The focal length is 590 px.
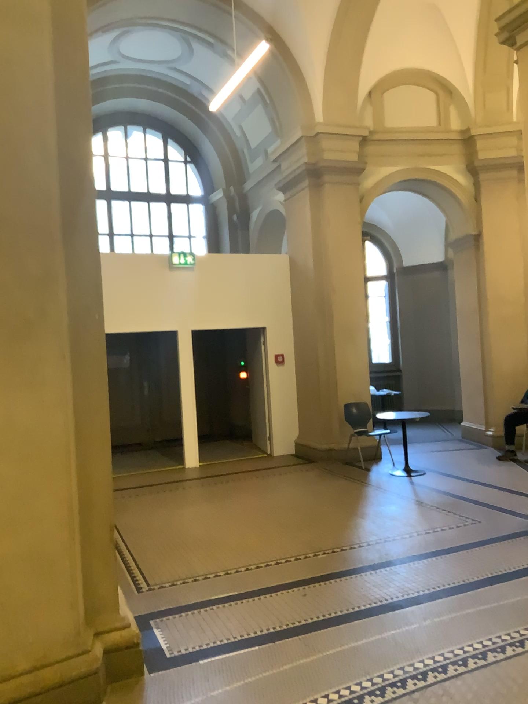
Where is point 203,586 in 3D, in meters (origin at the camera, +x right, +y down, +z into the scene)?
(-0.40, 1.64, 3.99)

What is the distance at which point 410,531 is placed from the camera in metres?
4.82

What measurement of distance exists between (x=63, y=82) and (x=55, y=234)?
0.74 metres

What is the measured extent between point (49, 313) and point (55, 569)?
118cm

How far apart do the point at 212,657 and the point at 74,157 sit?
2663mm

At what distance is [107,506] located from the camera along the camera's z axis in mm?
3057

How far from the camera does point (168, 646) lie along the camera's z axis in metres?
3.16

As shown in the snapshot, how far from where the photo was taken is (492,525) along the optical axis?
189 inches

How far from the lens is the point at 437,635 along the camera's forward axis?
10.4ft

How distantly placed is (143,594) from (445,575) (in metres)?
2.02

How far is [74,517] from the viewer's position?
280 centimetres

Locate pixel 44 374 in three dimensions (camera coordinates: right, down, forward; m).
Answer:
(-1.01, 0.14, 2.72)

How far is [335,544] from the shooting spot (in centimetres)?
466

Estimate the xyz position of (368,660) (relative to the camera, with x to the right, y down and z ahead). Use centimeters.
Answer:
(53, 159, 295)

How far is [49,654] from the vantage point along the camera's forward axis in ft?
8.71

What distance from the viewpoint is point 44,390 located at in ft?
8.88
